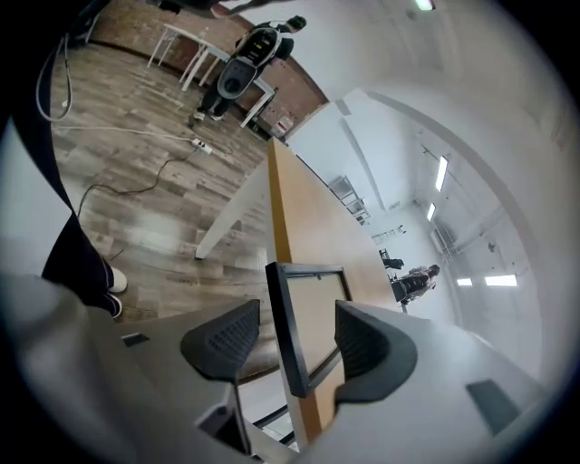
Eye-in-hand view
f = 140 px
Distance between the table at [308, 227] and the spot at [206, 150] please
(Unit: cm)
130.5
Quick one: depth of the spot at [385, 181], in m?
4.140
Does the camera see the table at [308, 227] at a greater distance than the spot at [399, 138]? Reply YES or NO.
NO
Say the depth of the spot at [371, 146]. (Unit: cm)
302.4
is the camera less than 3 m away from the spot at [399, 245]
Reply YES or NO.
NO
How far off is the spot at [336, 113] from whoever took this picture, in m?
2.371
